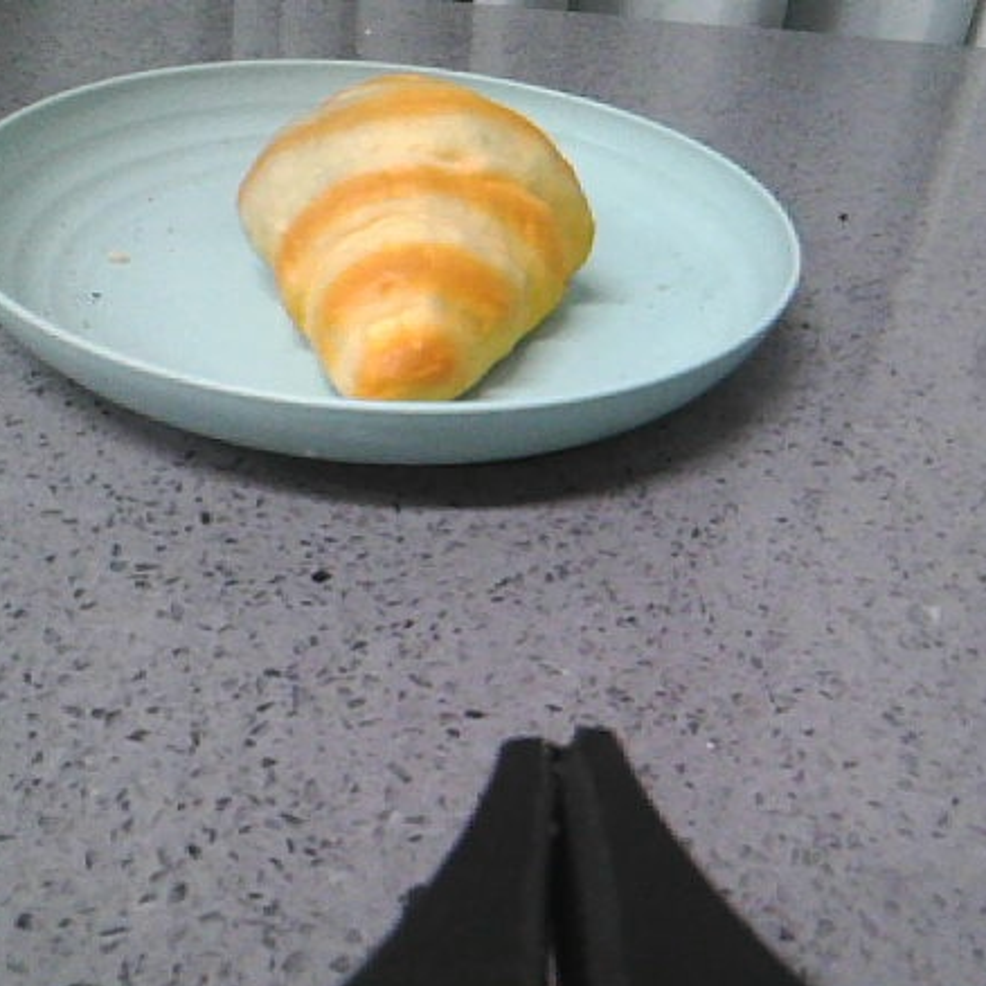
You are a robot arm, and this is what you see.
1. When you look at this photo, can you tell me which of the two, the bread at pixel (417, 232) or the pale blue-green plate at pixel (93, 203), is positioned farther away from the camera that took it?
Looks like the pale blue-green plate.
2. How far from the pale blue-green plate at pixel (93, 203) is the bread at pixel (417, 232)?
roughly 0.114 m
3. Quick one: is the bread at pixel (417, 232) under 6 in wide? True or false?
True.
